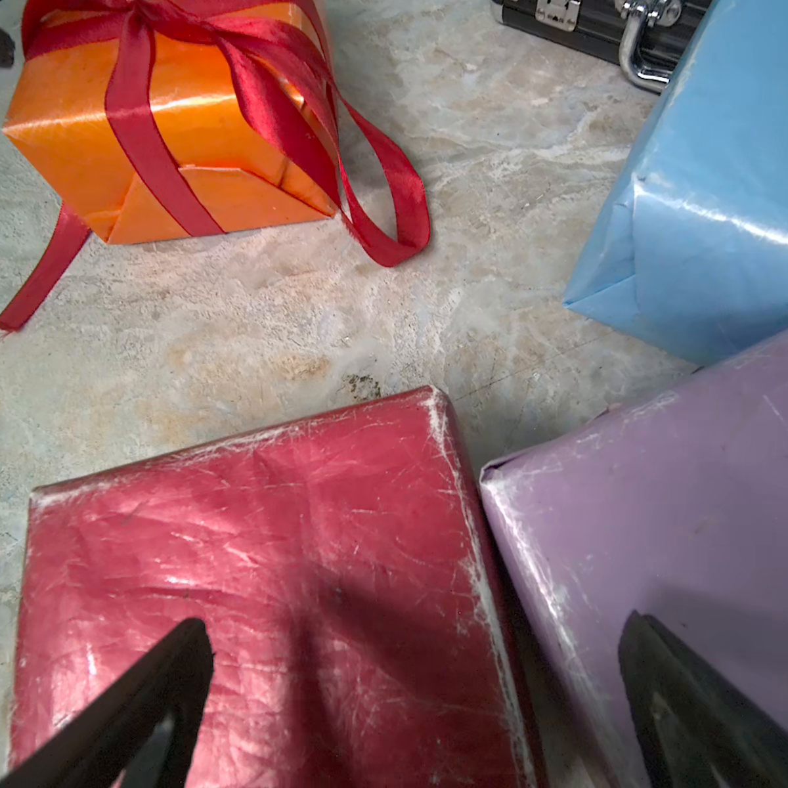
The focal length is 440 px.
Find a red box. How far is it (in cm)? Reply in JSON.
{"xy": [304, 532], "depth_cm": 12.5}
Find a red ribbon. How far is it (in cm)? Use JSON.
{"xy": [264, 47], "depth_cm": 19.0}
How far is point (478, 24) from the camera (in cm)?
31.1
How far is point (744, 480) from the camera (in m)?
0.118
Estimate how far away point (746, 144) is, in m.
0.157
